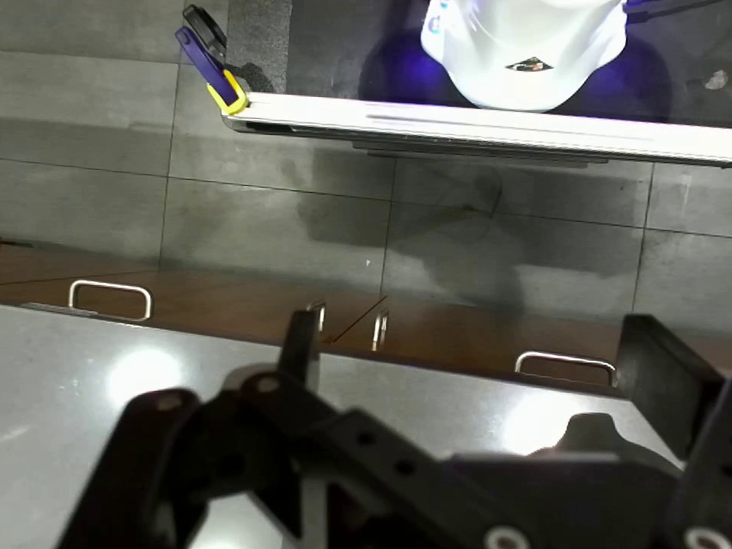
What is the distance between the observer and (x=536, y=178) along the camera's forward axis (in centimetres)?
129.9

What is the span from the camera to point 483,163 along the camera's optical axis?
4.314ft

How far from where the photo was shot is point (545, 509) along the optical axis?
84 millimetres

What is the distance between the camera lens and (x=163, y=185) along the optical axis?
1428 millimetres

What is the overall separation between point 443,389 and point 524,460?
15.91 inches

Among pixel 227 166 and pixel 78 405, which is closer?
pixel 78 405

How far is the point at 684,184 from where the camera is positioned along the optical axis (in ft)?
4.094

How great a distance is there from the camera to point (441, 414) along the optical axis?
1.621 ft

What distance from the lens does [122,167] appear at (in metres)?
1.443

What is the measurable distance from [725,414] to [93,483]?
0.353 ft

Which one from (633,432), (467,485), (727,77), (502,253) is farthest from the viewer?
(502,253)

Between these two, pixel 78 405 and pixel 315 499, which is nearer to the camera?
pixel 315 499

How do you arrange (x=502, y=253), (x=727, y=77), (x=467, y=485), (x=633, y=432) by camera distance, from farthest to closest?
(x=502, y=253) → (x=727, y=77) → (x=633, y=432) → (x=467, y=485)

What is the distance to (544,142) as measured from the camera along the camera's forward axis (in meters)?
0.528

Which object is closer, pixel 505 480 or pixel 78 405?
pixel 505 480

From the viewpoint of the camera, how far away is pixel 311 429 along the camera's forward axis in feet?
0.305

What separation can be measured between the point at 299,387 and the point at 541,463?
0.049 m

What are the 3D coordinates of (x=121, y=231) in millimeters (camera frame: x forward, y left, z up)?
(1445, 629, 111)

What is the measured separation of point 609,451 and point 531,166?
36.89 inches

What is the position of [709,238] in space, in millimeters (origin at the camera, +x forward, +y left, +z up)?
(1242, -764, 81)

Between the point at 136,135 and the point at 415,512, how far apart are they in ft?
5.042

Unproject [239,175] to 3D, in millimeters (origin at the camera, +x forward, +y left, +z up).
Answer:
(1400, 317, 247)

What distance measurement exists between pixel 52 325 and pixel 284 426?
53.1 centimetres
